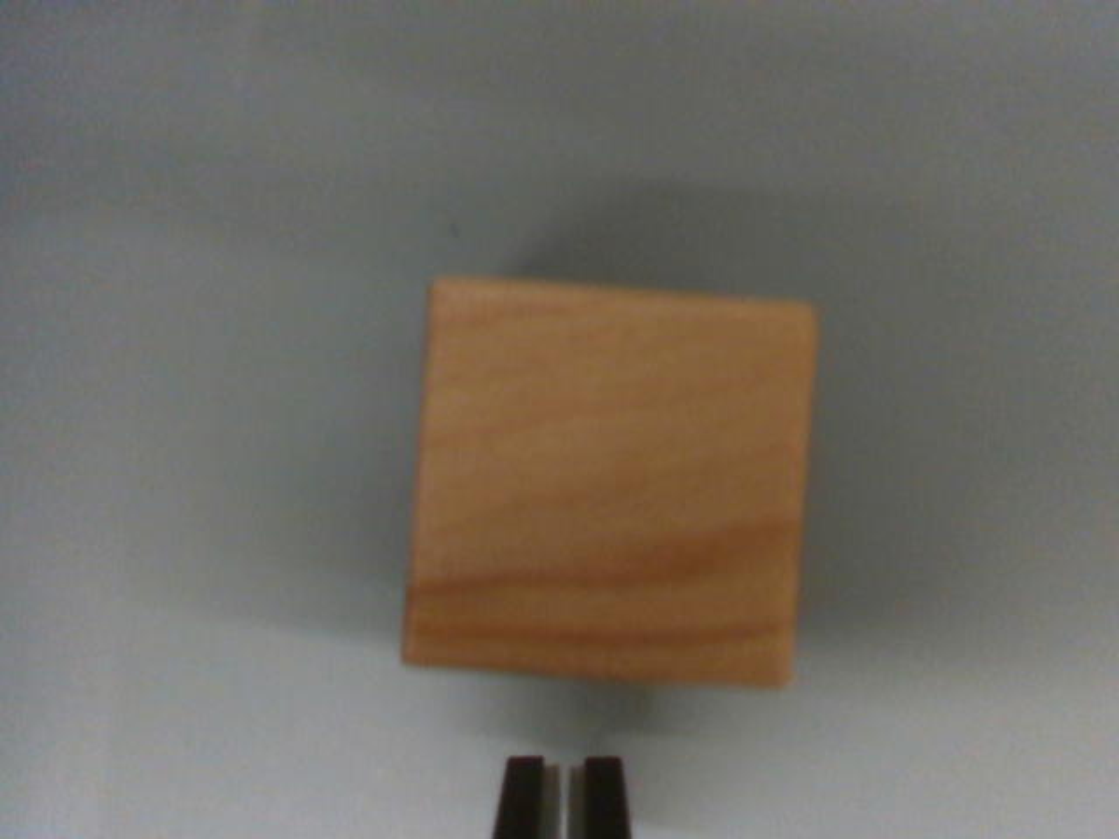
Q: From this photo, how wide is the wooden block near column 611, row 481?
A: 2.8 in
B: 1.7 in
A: B
